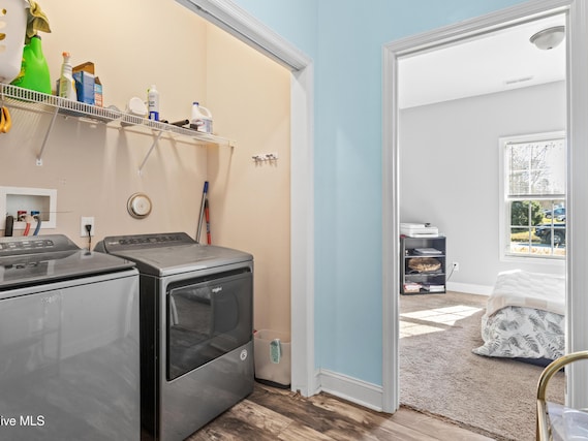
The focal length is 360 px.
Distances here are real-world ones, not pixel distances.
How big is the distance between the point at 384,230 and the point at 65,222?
1.72 metres

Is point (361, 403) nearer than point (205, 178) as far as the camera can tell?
Yes

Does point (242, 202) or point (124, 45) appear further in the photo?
point (242, 202)

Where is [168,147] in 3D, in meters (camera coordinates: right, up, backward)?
(-0.85, 0.50, -2.40)

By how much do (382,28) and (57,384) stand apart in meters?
2.24

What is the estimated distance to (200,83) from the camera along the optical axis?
266 centimetres

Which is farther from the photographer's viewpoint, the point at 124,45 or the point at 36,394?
the point at 124,45

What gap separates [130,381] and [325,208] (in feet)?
4.53

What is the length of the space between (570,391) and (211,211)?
2.28 meters

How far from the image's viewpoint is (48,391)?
3.80 feet

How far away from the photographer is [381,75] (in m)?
2.00

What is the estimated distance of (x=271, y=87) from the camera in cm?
242

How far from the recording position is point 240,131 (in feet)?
8.37

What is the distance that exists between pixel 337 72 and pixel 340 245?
1.04 metres

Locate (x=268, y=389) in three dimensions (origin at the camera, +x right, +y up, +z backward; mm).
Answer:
(-163, -1062, -2238)

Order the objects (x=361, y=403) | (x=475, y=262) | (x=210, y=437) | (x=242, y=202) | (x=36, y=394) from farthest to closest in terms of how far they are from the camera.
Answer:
1. (x=475, y=262)
2. (x=242, y=202)
3. (x=361, y=403)
4. (x=210, y=437)
5. (x=36, y=394)

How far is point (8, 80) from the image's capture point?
1.40 m

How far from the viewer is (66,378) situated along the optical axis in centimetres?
121

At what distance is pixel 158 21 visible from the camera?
2.34 metres

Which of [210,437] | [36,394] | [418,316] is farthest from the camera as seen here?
[418,316]

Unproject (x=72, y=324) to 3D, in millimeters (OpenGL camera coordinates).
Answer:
(-770, -363, -1217)

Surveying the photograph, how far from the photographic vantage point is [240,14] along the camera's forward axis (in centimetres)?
165

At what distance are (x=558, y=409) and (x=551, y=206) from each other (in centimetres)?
446
